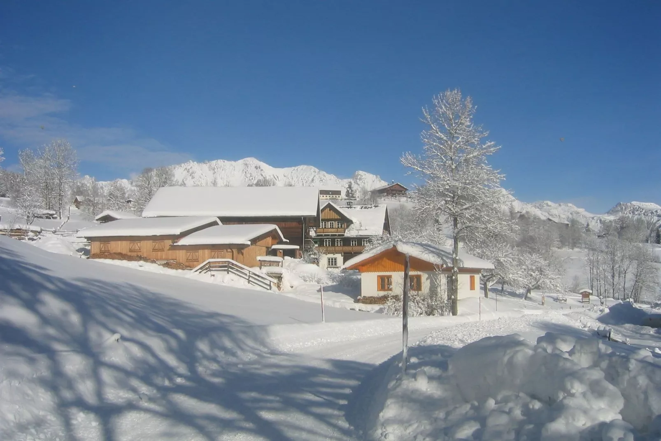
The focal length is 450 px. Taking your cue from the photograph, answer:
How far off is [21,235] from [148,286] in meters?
23.3

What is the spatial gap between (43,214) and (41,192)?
9.34 metres

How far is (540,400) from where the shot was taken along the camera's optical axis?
14.5 ft

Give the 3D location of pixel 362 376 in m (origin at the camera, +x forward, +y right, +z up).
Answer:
(8.56, 0.62, -2.97)

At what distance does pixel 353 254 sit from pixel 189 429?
2100 inches

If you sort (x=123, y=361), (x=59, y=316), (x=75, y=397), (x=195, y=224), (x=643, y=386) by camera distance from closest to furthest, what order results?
1. (x=643, y=386)
2. (x=75, y=397)
3. (x=123, y=361)
4. (x=59, y=316)
5. (x=195, y=224)

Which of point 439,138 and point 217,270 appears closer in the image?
point 439,138

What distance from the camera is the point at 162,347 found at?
9562 millimetres

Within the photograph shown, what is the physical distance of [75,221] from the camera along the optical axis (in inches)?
2729

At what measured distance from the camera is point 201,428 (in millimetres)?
5629

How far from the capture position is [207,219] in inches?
1544

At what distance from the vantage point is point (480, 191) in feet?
77.2

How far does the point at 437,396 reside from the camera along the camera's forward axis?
5613 mm

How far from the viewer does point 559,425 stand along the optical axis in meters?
3.77

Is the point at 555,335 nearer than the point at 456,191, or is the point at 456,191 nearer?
the point at 555,335

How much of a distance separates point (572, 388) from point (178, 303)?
49.8 feet

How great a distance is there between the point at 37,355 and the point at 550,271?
183 ft

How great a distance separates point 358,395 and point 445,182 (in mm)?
17861

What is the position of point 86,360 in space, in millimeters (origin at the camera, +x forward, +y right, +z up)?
(7547, -4093, -2345)

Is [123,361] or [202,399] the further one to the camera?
[123,361]

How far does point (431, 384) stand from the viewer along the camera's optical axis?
19.5 ft

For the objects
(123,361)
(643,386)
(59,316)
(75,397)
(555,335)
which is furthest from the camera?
(59,316)

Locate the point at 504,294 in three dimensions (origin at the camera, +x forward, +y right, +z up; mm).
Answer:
(51688, 19990, -8493)
